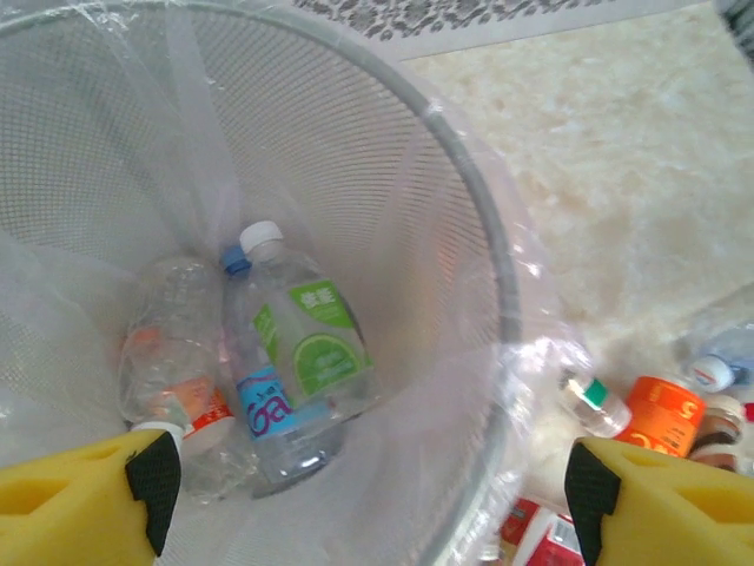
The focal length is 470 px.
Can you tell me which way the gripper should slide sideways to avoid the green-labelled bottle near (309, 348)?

Right.

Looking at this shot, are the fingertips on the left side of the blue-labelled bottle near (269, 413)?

No.

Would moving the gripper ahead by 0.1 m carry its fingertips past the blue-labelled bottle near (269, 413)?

No.

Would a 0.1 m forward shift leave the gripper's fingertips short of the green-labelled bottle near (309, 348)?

Yes.

